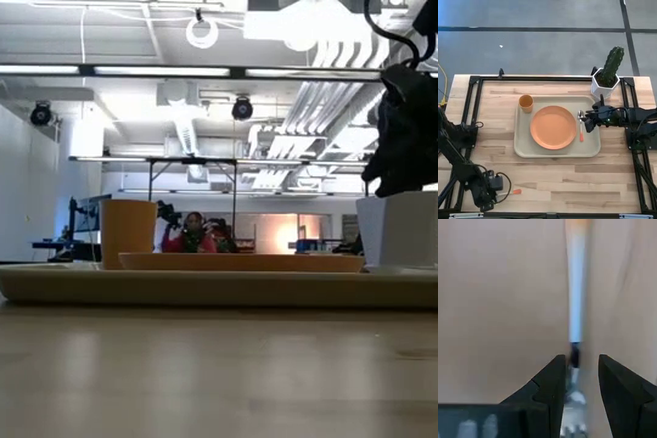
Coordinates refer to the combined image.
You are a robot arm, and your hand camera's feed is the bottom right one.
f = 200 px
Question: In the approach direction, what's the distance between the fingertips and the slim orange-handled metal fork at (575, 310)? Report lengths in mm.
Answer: 15mm.

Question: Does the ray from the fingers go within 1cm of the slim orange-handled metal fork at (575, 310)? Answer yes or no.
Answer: No.

